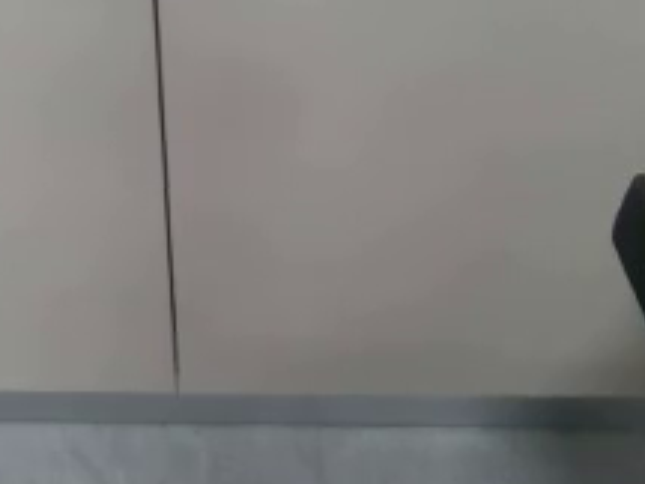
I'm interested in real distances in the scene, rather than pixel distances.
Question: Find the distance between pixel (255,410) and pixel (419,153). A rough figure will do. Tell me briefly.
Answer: About 0.32 meters.

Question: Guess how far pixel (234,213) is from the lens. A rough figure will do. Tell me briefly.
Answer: Its depth is about 0.63 meters.

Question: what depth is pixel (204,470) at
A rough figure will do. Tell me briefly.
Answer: That's 0.81 meters.

